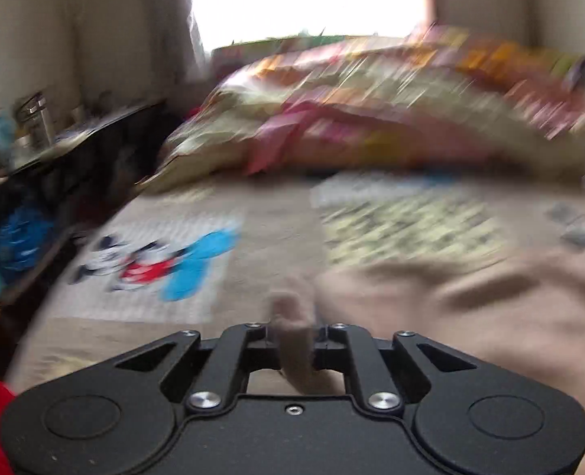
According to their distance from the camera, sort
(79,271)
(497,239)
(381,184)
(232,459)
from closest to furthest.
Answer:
1. (232,459)
2. (497,239)
3. (79,271)
4. (381,184)

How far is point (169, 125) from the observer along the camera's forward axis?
1.545 m

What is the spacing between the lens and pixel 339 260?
18.61 inches

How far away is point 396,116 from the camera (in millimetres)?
679

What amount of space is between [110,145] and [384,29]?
1.824m

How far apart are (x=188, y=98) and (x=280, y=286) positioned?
1.418m

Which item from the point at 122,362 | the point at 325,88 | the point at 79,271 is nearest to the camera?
the point at 122,362

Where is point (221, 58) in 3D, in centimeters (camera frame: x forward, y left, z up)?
(139.0, 38.2, 96.7)

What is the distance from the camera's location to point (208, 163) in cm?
77.0

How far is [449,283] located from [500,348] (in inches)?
4.96

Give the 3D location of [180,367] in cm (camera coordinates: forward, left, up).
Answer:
(7.4, 3.1, -3.6)

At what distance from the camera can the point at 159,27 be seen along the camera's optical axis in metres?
1.237

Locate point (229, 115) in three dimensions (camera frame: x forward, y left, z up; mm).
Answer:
(879, 199, 383)

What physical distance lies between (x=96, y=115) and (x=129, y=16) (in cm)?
64.8

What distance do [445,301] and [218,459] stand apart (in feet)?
1.254

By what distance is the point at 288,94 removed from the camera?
87.8cm

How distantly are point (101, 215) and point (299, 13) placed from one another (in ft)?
5.020

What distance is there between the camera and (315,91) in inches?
32.79

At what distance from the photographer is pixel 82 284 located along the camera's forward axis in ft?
1.603

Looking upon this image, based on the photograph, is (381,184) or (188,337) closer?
(188,337)

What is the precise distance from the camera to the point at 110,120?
1104 mm

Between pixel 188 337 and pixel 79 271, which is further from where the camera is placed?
pixel 79 271

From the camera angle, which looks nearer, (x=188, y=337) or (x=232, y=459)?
(x=232, y=459)
